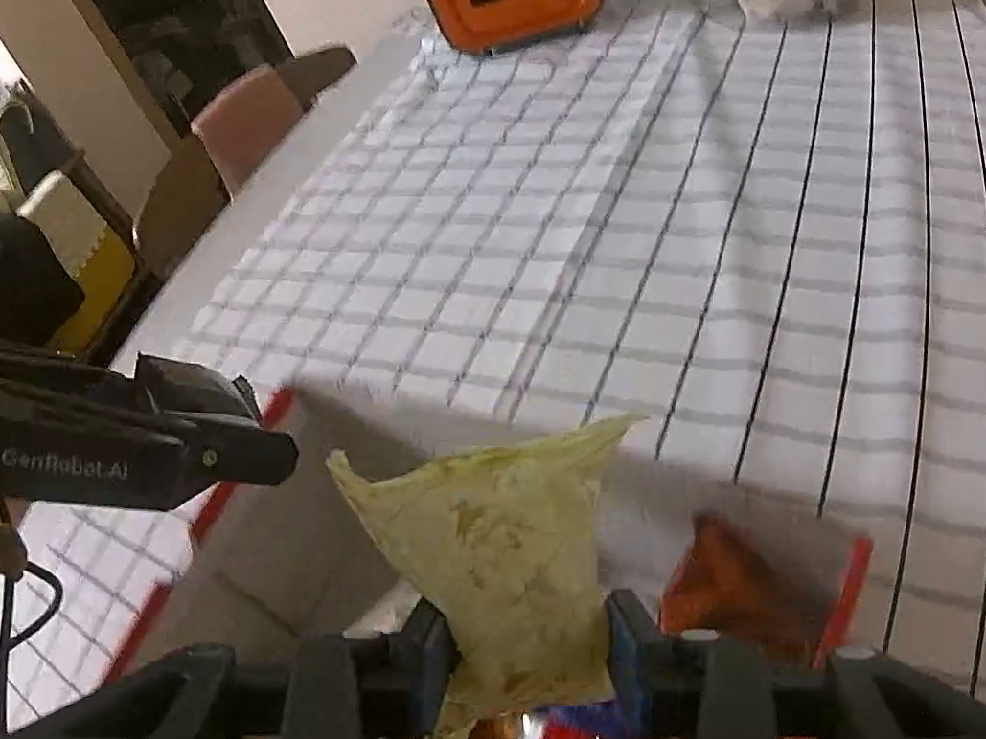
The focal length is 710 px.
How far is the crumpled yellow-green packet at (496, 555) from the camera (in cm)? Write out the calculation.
Physical size ≈ 5.2 cm
Edge pixels: (483, 447), (516, 717)
Size in the image = √((516 - 483)² + (717 - 447)²) = 272 px
Distance = focal length × physical size / size in the image = 710 × 5.2 / 272 = 13.6 cm
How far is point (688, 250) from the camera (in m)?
0.467
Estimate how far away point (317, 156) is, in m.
0.716
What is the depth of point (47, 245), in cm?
157.2
